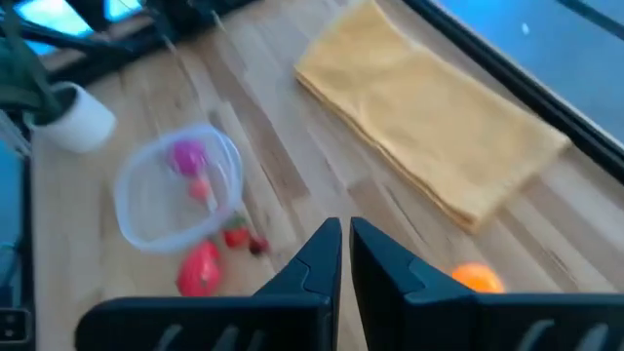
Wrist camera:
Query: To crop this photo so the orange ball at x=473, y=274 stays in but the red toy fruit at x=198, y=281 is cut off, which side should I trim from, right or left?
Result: Left
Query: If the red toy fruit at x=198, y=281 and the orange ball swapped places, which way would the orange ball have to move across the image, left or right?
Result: Left
